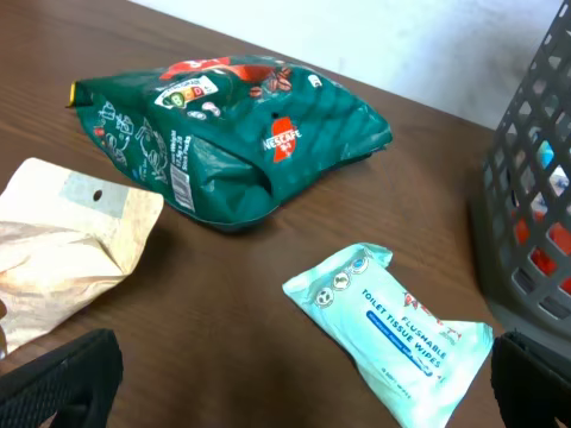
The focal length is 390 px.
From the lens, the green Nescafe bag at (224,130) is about 0.28 m away.
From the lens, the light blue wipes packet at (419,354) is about 0.22 m away.
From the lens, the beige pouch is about 0.19 m away.
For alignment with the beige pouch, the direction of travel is left.
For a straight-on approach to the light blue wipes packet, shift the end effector 0.07 m right and 0.10 m down.
